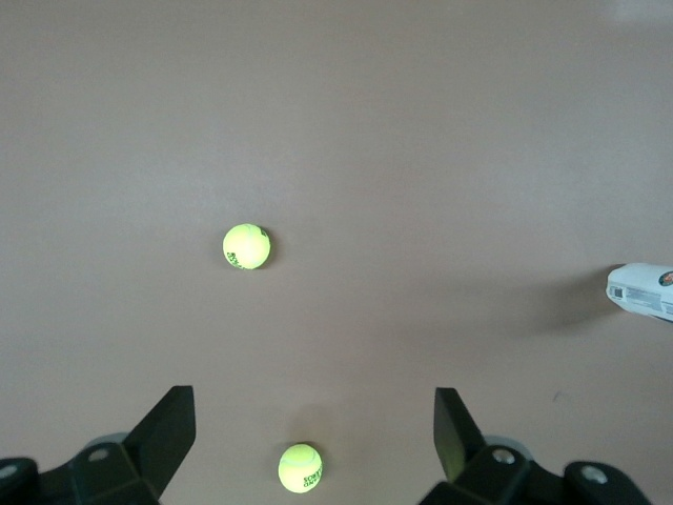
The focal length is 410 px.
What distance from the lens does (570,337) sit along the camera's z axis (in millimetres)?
647

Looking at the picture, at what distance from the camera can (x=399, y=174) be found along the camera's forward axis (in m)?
0.631

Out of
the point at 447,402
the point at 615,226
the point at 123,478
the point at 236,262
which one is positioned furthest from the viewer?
the point at 615,226

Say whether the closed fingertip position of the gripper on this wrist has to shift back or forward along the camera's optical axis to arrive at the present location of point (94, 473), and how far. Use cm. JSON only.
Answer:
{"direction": "back", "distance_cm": 6.5}

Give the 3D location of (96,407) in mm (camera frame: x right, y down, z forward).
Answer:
(-403, 249, 669)

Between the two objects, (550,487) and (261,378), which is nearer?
(550,487)

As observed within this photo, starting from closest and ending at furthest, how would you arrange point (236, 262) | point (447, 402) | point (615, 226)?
point (447, 402), point (236, 262), point (615, 226)

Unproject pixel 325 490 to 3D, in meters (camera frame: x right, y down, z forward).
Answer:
(-0.024, 0.389, 0.675)

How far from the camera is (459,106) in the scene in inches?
24.48

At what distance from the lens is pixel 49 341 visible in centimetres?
66.1

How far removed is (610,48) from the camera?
0.612m

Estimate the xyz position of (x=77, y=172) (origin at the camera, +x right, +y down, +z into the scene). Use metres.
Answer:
(-0.415, -0.134, 0.639)

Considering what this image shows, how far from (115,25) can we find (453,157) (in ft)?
1.833

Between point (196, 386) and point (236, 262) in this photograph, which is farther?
point (196, 386)

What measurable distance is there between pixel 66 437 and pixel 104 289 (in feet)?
0.851

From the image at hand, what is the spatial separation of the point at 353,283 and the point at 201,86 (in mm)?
386

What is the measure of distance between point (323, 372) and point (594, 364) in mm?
437

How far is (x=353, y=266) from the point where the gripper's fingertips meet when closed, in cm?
48.3

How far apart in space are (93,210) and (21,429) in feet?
1.269

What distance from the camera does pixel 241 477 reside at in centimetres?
67.6

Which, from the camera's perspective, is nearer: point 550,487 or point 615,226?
point 550,487

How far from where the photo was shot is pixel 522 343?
25.54 inches

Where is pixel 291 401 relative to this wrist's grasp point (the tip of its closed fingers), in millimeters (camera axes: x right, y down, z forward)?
(-68, 173, 498)

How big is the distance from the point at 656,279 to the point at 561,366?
0.642 feet

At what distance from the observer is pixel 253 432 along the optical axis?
2.193 ft

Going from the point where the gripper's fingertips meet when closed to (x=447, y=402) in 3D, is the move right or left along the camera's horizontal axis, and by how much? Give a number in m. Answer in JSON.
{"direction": "right", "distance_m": 0.046}

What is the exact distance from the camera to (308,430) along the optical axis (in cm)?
66.6
